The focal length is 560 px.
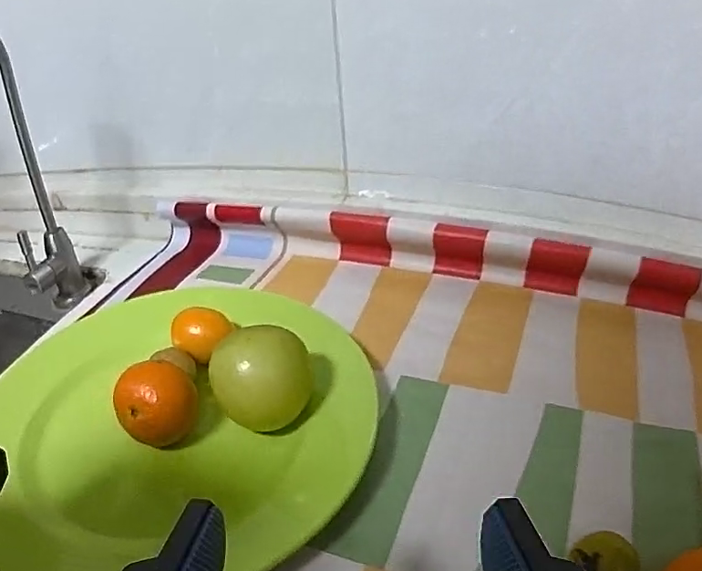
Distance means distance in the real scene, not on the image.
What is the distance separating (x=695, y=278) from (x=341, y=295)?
0.232 m

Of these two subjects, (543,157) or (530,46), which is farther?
(543,157)

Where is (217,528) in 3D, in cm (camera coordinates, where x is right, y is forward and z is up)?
(-2.7, 10.4, -4.9)

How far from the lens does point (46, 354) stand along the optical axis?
0.305 metres

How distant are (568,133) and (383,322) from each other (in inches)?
6.61

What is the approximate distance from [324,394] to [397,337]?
7.3cm

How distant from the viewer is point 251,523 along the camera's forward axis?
0.209 m

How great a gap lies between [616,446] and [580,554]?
0.275 feet

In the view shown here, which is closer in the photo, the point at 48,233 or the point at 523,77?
the point at 523,77

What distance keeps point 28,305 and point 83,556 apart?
312mm

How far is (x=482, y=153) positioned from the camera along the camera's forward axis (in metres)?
0.357

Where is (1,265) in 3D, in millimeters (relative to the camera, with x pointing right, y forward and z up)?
(-358, 499, 31)

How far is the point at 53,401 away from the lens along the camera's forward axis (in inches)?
11.09

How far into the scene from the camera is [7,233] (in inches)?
21.45

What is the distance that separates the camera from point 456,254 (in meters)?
0.377

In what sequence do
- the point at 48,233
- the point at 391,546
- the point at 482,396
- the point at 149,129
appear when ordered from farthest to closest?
the point at 149,129, the point at 48,233, the point at 482,396, the point at 391,546

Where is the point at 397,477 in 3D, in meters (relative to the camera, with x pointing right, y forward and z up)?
(0.021, 0.239, -0.085)

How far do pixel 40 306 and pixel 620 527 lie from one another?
45.4 cm

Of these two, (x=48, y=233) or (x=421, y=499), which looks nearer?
(x=421, y=499)

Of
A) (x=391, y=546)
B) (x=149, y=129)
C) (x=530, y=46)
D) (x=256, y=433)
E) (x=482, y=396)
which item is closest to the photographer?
(x=391, y=546)

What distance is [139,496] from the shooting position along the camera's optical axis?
23.0 cm

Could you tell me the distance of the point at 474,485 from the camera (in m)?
0.232

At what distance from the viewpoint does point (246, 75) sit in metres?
0.387
